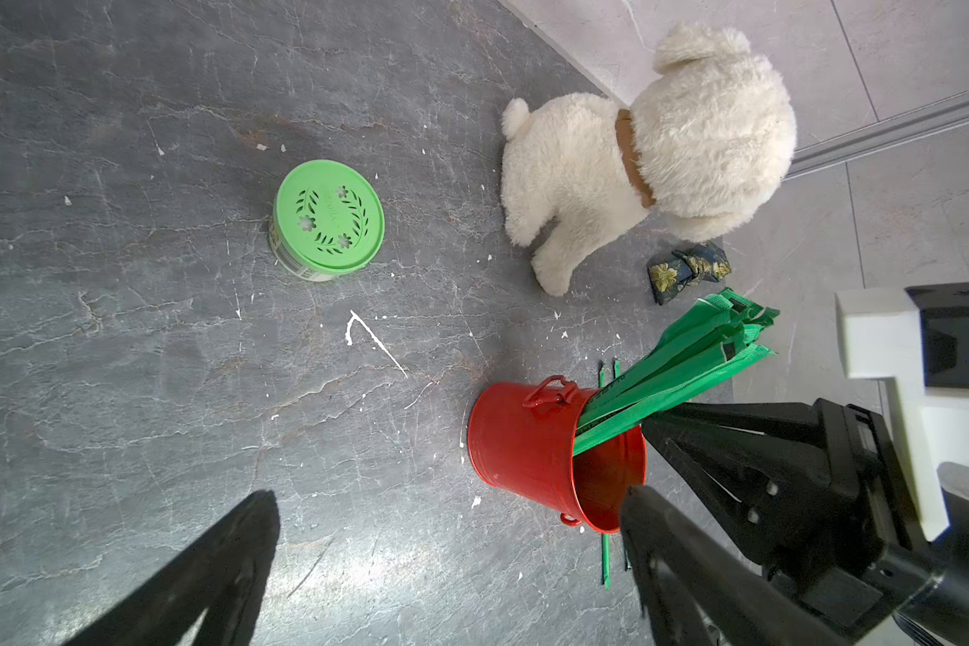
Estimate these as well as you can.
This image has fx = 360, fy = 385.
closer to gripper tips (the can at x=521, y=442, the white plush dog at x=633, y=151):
the can
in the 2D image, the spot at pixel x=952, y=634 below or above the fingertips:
below
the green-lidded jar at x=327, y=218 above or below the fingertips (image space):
above
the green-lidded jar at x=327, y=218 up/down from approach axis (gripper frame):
up 34 mm
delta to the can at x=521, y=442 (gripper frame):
right 53 mm / down 118 mm / forward 138 mm
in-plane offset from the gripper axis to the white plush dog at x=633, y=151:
right 155 mm / up 62 mm
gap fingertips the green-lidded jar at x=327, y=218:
182 mm
